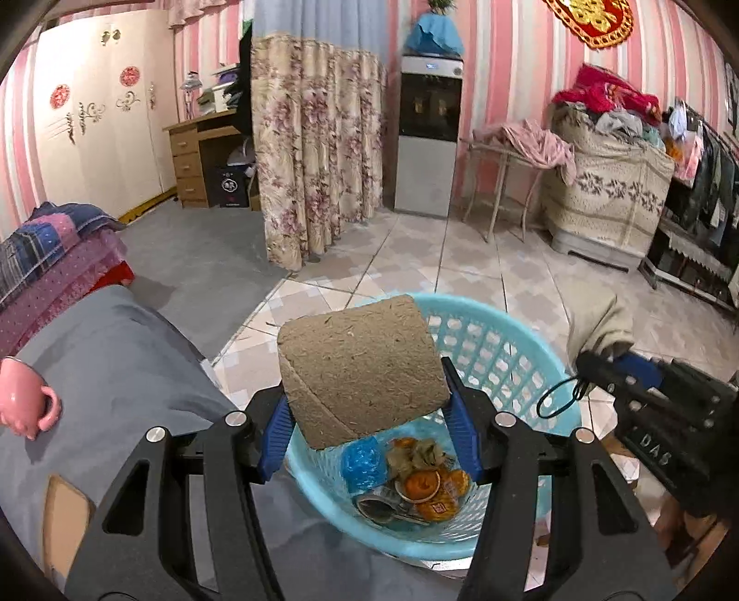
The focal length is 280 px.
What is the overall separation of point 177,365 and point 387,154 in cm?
178.8

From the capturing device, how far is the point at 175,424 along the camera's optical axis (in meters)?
0.175

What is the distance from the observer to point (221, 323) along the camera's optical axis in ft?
3.174

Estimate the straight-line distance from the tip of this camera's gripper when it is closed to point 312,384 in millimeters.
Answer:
44

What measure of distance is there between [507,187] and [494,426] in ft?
6.501

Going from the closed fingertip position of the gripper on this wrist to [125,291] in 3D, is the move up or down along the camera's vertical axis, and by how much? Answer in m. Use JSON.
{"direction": "up", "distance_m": 0.038}

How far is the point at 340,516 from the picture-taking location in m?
0.130

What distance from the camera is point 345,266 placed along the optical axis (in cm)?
126.3

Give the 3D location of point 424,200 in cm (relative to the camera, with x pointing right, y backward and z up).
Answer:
(34.3, -169.4, 58.1)

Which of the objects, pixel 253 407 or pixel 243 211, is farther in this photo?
pixel 243 211

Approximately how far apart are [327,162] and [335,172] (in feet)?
0.262

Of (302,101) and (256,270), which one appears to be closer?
(302,101)

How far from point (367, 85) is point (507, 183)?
1.115 metres

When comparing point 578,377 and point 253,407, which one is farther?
point 578,377

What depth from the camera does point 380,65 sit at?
1157 millimetres

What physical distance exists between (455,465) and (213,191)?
2296 millimetres

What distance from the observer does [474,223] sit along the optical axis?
1711 mm

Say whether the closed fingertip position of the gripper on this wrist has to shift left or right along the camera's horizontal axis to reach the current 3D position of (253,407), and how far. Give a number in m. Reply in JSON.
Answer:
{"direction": "left", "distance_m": 0.037}

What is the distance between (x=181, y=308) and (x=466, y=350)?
1158mm

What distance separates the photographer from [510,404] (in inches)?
10.91

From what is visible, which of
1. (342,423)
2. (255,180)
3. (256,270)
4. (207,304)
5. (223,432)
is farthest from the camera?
(255,180)

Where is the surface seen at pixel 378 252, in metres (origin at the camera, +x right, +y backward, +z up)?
(0.047, -1.372, 0.201)

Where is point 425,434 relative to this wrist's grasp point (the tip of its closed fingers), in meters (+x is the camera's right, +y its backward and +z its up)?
(0.088, -0.272, -0.184)

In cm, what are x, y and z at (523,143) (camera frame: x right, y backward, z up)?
(73.5, -107.6, 71.9)

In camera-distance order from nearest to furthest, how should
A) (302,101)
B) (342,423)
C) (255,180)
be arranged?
(342,423), (302,101), (255,180)

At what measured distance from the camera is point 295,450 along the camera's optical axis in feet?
0.547

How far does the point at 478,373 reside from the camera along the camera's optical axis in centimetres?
31.7
